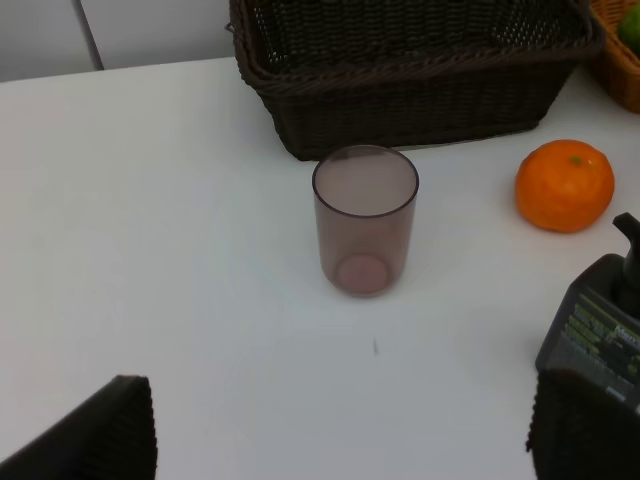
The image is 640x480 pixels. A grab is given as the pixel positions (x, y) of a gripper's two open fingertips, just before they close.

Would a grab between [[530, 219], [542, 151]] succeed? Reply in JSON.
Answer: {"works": false, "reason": "blocked"}

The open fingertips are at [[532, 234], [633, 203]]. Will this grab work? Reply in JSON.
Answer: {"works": false, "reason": "slips"}

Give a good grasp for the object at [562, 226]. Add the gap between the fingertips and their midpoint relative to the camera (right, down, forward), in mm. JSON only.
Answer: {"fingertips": [[505, 173], [621, 207]], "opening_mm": 90, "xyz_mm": [192, -38, 488]}

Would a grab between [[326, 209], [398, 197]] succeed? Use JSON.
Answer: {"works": false, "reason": "too_narrow"}

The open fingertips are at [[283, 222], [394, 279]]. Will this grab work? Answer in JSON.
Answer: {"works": false, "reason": "slips"}

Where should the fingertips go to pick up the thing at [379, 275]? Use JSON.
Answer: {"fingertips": [[298, 207], [430, 210]]}

